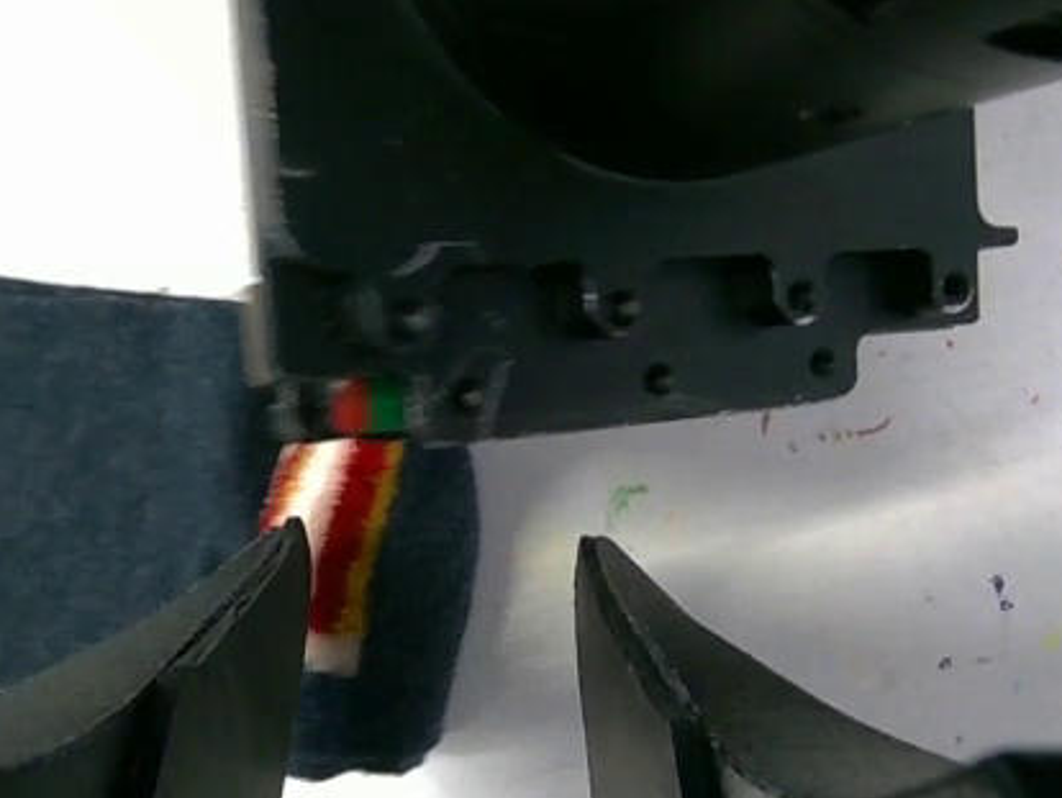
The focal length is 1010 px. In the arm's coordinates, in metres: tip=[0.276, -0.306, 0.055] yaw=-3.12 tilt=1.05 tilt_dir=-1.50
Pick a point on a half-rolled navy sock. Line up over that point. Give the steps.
Half-rolled navy sock: at (14, 465)
Where the gripper would land: (468, 564)
Error right in the image ≈ -0.093 m
Error up in the image ≈ 0.019 m
Image right, in the arm's axes = (cos(yaw), sin(yaw)) = (cos(-3.12), sin(-3.12)) = (-1.000, -0.022)
Image up, in the arm's axes = (-sin(yaw), cos(yaw)) = (0.022, -1.000)
Move = error right * image right + error up * image up = -0.093 * (-1.000, -0.022) + 0.019 * (0.022, -1.000) = (0.093, -0.017) m
Target = tip + move = (0.276, -0.306) + (0.093, -0.017) = (0.369, -0.323) m
Length of the move = sqrt(0.093^2 + (-0.017)^2) = 0.095 m
Lined up before the move (within 0.02 m)? 0.095 >= 0.02, so no
